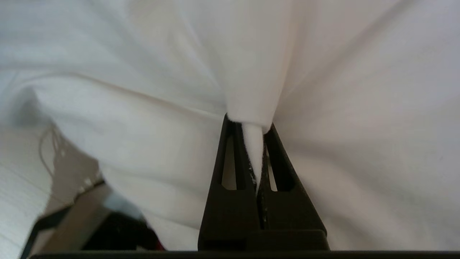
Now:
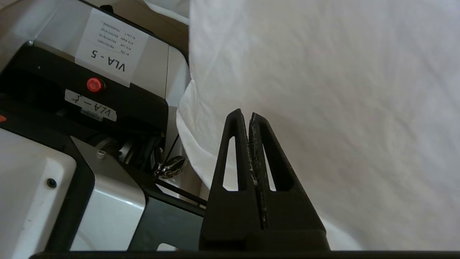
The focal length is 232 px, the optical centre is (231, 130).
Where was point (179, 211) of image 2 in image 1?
out of view
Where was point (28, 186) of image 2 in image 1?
out of view
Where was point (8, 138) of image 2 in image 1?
out of view
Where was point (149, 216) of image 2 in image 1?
out of view
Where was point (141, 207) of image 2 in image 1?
out of view
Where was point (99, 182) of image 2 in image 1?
out of view
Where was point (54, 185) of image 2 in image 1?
out of view
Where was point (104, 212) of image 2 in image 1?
out of view
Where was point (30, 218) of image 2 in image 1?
out of view
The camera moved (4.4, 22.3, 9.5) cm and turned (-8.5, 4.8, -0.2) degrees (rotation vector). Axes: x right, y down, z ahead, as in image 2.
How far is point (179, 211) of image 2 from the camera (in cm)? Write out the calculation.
Match in image 1: out of view, so can't triangulate
Estimated depth ~ 23.4 cm
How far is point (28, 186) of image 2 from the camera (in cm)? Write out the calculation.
Match in image 1: out of view, so can't triangulate
Estimated depth ~ 22.1 cm
